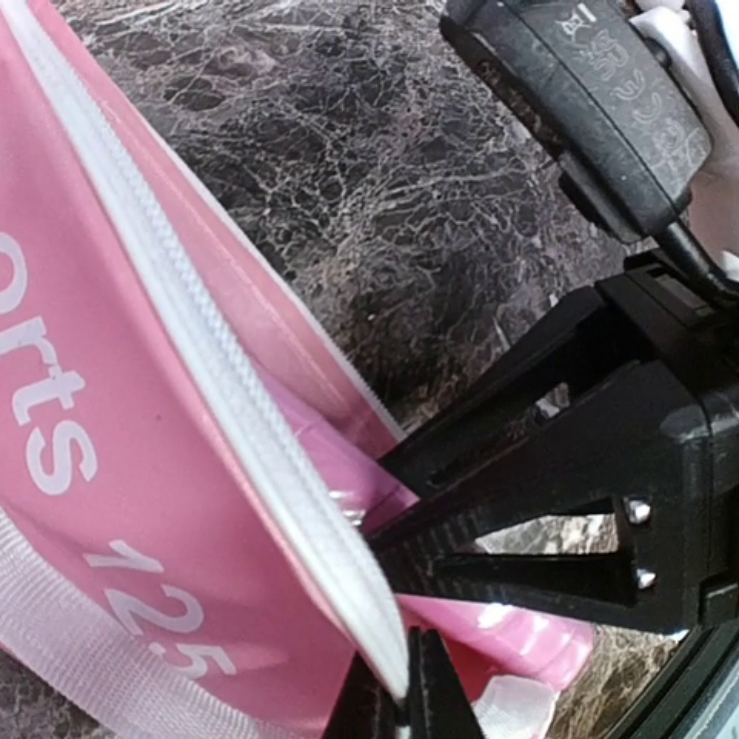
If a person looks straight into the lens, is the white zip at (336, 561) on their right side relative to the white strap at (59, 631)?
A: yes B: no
B
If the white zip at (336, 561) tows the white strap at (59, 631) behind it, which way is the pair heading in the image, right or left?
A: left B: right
B
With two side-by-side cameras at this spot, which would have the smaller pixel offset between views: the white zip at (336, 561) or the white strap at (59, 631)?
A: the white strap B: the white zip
A
